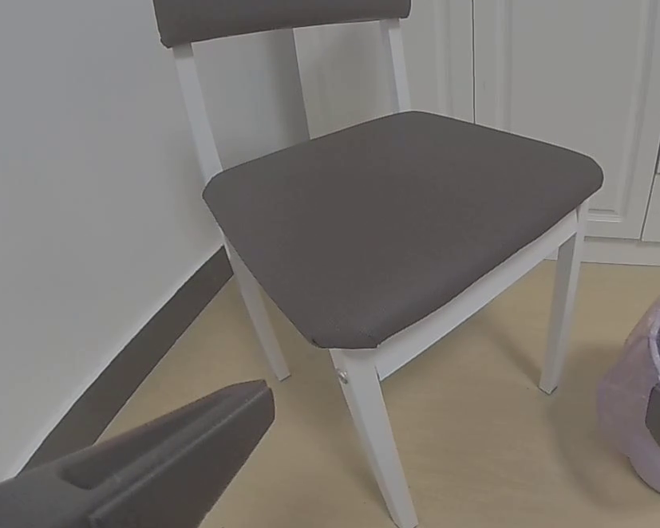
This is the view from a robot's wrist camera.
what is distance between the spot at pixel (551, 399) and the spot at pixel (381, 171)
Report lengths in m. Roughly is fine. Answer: 0.50 m
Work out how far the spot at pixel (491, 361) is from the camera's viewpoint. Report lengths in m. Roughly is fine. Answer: 0.74 m
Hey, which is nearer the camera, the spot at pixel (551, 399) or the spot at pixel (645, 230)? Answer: the spot at pixel (551, 399)
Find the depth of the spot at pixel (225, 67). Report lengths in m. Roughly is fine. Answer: 0.95 m
